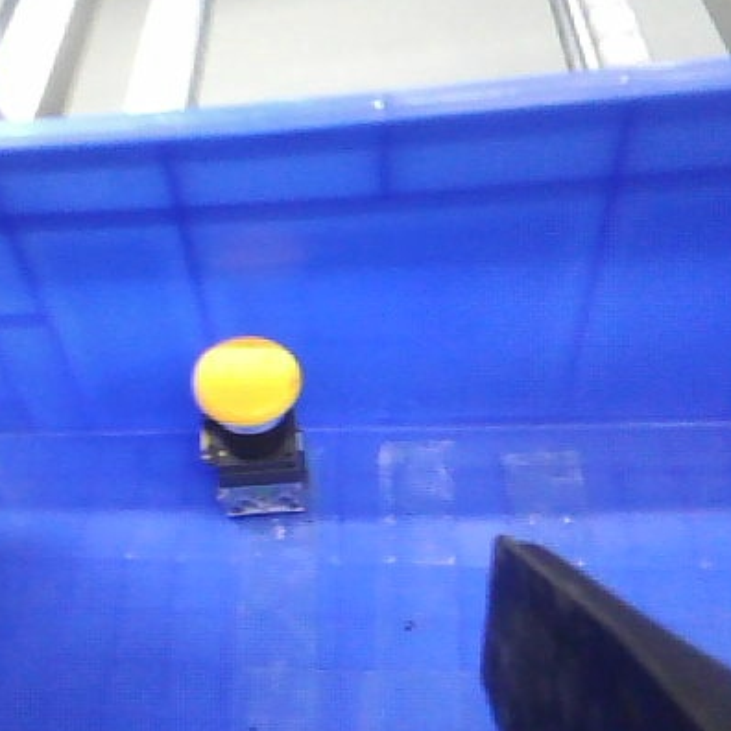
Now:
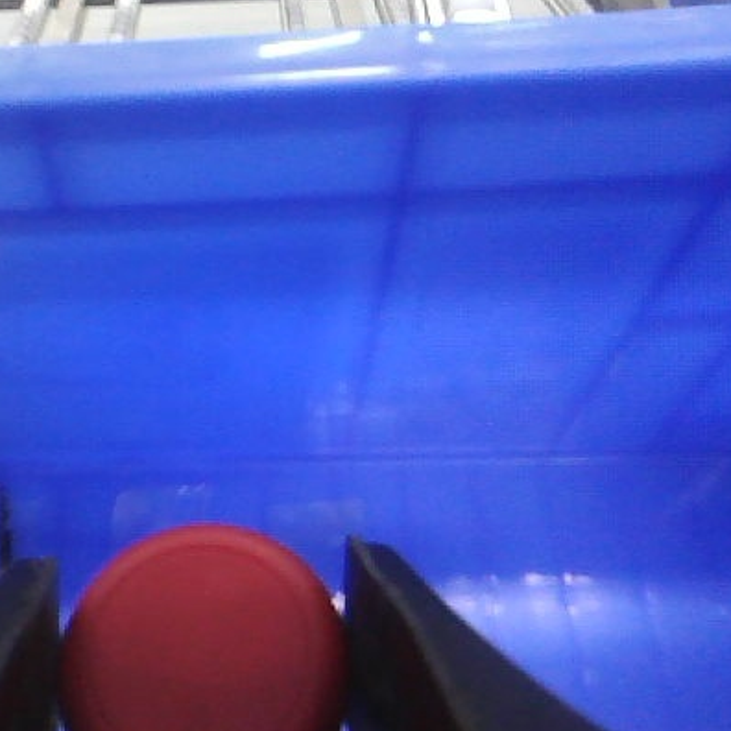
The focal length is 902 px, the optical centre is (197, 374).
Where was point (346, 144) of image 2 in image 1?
[578, 144]
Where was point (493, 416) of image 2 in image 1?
[684, 376]
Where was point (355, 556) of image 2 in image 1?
on the gripper
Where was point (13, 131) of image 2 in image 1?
[367, 143]
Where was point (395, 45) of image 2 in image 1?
[612, 79]
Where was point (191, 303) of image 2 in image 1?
[458, 270]
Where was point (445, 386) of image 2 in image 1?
[645, 346]
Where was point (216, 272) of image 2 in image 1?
[480, 243]
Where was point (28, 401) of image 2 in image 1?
[326, 358]
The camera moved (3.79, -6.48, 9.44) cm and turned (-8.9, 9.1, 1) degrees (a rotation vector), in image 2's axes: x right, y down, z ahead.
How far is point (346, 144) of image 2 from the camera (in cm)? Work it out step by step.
In image 1: (578, 144)
Lens distortion: small
With the camera's turn undone = (578, 144) rotated by (8.9, -9.1, -1) degrees = (428, -2)
Disparity in y = -2 - 144 = -146 px
Pixels from centre = -2 - 374 = -376 px
Depth = (focal length * move down - pixels from centre * move ahead) / disparity = (902 * (-6.48) - (-376) * 9.44) / (-146) = (-5844.96 - (-3549.44)) / (-146) = -2295.52 / (-146) = 15.7 cm
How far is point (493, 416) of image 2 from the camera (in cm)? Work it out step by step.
In image 1: (684, 376)
Lens distortion: small
With the camera's turn undone = (684, 376) rotated by (8.9, -9.1, -1) degrees = (515, 232)
Disparity in y = 232 - 416 = -184 px
Pixels from centre = 232 - 374 = -142 px
Depth = (focal length * move down - pixels from centre * move ahead) / disparity = (902 * (-6.48) - (-142) * 9.44) / (-184) = (-5844.96 - (-1340.48)) / (-184) = -4504.48 / (-184) = 24.5 cm
